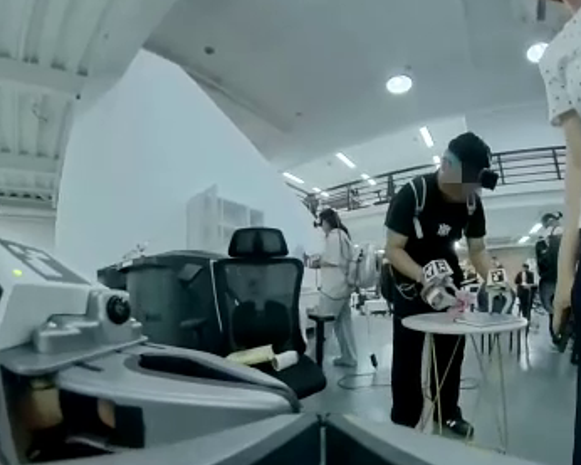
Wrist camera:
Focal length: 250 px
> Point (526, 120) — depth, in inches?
166.0 inches
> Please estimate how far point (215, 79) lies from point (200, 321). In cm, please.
645.1 centimetres
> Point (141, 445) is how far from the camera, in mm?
72 millimetres
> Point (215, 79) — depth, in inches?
230.7 inches
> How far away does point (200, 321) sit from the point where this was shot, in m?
1.004 metres
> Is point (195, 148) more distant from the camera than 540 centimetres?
no
